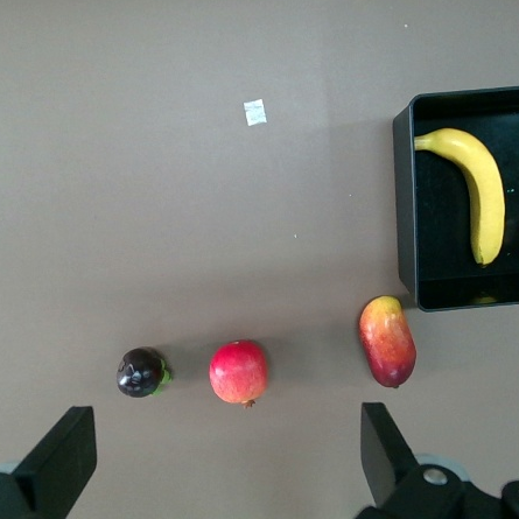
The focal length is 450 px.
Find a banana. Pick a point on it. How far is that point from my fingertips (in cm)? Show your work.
Where the fingertips would meet: pixel (230, 415), depth ≈ 16.4 cm
Banana: pixel (454, 145), depth ≈ 54.5 cm
Forward = object depth − fingertip depth = 54.5 − 16.4 = 38.1 cm
Right of the fingertips ≈ 24.7 cm
Down from the fingertips ≈ -18.2 cm
Distance = √(forward² + right² + down²) = √(38.1² + 24.7² + (-18.2)²) = 48.9 cm
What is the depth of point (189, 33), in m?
0.565
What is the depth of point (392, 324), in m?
0.569
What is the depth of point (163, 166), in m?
0.589
